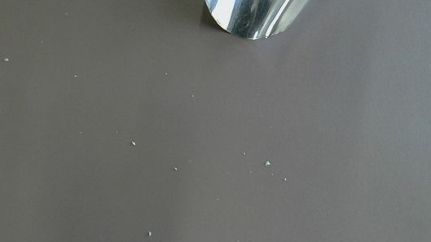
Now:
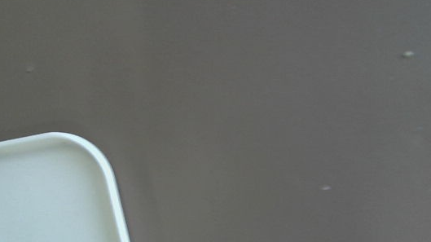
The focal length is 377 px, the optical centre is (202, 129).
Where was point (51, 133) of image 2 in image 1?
out of view
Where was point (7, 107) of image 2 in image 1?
out of view
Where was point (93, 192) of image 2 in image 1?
out of view
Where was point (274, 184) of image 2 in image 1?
out of view
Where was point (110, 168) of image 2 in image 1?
out of view
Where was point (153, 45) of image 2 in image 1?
out of view
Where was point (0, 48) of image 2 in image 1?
out of view
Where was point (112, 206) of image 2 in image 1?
out of view
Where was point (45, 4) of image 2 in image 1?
out of view
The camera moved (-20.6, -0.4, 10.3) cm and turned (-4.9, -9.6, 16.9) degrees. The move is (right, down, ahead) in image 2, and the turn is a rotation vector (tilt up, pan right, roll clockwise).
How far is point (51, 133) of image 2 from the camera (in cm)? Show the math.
Same point in image 1: out of view, so can't triangulate
Depth by eye ≈ 24.5 cm
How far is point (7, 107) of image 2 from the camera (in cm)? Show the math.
Same point in image 1: out of view, so can't triangulate
Depth by eye ≈ 25.4 cm
